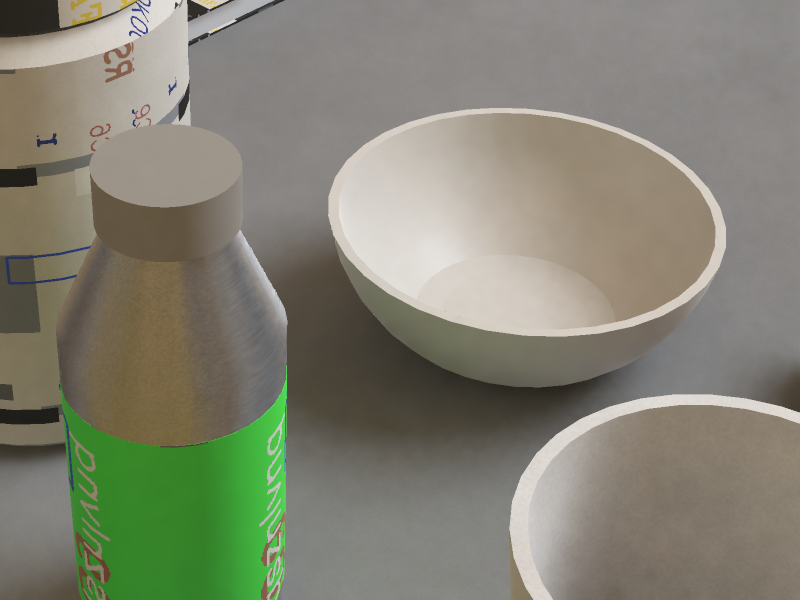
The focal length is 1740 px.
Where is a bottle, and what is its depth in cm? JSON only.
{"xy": [174, 380], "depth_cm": 34.8}
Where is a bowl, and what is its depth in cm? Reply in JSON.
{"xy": [524, 242], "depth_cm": 54.2}
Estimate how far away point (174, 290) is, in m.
0.344
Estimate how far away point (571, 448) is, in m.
0.311
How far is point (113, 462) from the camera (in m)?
0.363
